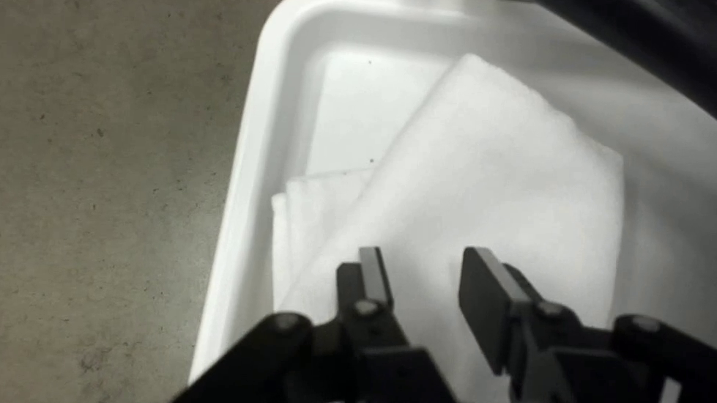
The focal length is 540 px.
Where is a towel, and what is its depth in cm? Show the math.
Position in the image: (493, 179)
Endpoints: (353, 171), (611, 300)
Apparent size = √((611 − 353)² + (300 − 171)²) = 288 px
Actual size ≈ 9.6 cm
Depth = focal length × actual size / apparent size = 540 × 9.6 / 288 = 18.0 cm
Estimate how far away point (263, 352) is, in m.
0.11
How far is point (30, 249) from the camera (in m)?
1.05
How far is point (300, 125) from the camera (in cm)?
22.9
